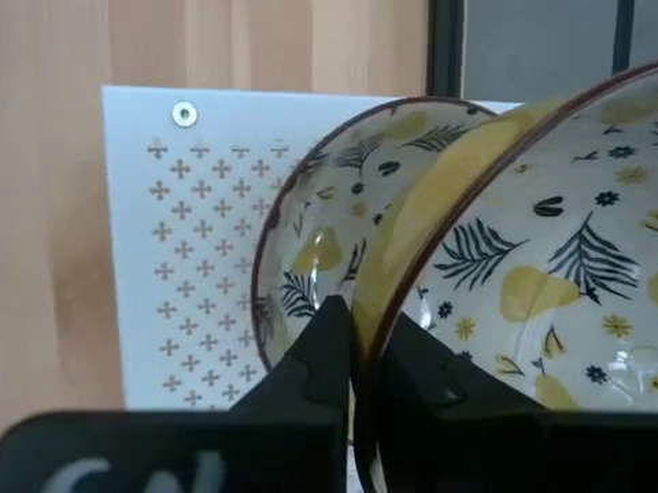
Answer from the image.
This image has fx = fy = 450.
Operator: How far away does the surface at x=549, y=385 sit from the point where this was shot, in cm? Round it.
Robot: It's roughly 15 centimetres from the lens.
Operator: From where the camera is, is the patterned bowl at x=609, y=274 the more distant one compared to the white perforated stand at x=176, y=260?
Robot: No
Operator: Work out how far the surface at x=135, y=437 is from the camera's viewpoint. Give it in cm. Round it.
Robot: That's 3 centimetres.
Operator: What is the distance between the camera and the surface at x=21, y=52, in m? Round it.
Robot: Around 0.29 metres.
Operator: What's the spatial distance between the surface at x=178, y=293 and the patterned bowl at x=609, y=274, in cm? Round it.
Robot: I'd say 16 centimetres.
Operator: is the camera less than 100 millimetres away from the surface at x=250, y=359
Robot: No
